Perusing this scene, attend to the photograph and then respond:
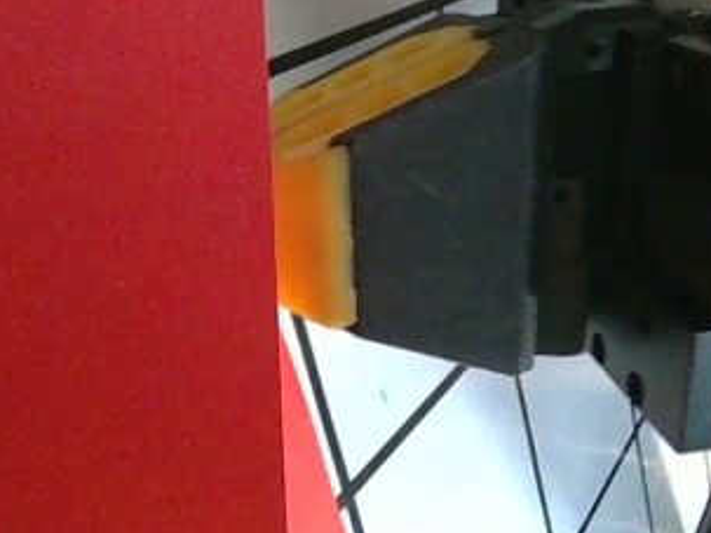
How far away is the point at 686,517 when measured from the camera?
18.68 inches

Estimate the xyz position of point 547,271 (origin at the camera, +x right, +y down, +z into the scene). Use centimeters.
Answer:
(3.4, 0.1, 17.0)

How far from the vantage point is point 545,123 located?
157 millimetres

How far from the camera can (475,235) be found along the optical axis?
0.160 m

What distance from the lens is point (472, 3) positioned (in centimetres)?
29.0

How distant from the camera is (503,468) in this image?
0.970 ft

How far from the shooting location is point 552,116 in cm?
15.8

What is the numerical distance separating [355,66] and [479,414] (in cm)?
13.3

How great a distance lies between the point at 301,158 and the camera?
0.154 metres

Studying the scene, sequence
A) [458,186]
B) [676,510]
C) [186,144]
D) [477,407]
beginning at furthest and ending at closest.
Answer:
1. [676,510]
2. [477,407]
3. [458,186]
4. [186,144]

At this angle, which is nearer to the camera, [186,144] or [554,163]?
[186,144]

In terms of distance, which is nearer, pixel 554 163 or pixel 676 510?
pixel 554 163

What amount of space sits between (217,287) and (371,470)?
142 mm

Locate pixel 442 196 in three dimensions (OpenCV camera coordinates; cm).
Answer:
(1.4, -1.2, 15.7)

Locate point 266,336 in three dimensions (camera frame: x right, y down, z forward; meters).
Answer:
(-0.010, 0.008, 0.103)

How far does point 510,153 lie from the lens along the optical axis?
0.510 ft

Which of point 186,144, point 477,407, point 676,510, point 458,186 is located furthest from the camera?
point 676,510

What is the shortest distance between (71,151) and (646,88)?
104mm

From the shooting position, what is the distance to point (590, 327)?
7.20 inches

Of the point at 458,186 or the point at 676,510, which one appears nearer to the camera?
the point at 458,186

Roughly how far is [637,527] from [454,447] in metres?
0.179
